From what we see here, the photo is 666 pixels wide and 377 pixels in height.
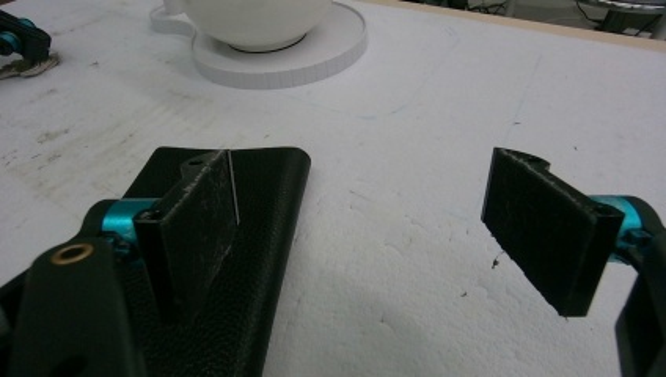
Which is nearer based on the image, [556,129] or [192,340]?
[192,340]

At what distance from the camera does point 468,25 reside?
0.342 metres

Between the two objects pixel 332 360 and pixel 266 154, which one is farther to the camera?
pixel 266 154

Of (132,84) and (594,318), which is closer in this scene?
(594,318)

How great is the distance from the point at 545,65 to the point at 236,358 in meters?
0.309

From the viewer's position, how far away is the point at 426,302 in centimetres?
14.8

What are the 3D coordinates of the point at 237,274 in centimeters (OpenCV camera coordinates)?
(-3.9, 3.5, 14.0)

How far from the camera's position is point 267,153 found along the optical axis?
194 millimetres

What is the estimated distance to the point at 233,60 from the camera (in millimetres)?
292

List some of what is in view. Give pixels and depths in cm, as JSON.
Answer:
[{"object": "flat black leather case", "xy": [259, 236], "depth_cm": 15.2}, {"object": "white bowl", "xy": [252, 19], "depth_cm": 25.6}]

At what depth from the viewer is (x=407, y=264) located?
0.161 m

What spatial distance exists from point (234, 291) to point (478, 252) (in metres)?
0.113

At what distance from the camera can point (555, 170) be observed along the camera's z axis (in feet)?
0.646

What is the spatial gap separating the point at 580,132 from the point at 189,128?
266 mm

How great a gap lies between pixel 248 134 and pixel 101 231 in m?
0.169

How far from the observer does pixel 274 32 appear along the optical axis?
272 mm

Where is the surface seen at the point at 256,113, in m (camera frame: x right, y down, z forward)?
(-0.057, -0.056, 0.256)

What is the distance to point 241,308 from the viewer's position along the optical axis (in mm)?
130
